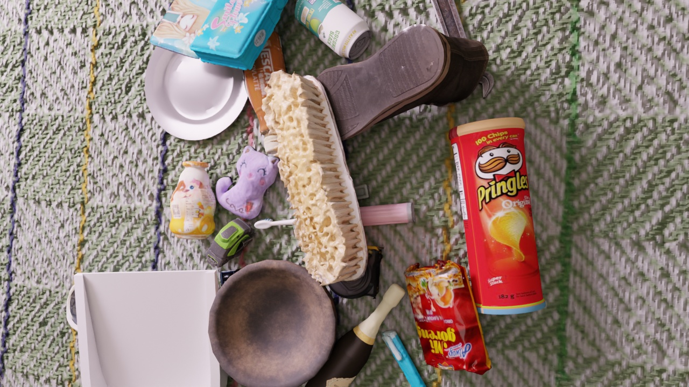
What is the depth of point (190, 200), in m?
0.666
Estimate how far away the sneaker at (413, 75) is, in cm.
61.7
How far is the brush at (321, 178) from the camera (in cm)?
60.6
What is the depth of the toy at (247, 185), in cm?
69.1
